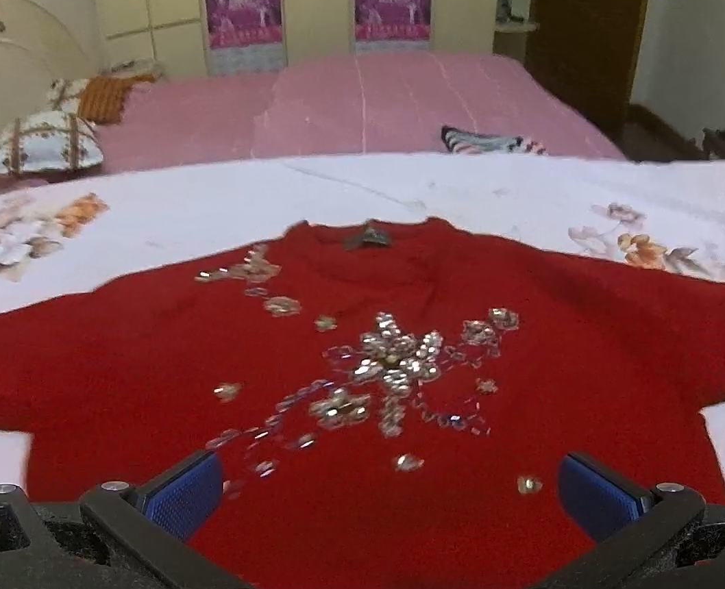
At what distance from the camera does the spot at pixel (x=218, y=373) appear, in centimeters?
33.0 centimeters
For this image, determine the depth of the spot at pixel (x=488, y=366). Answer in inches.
12.8 inches
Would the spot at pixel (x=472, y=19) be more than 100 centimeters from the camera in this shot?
Yep
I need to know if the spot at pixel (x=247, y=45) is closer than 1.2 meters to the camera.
Nope
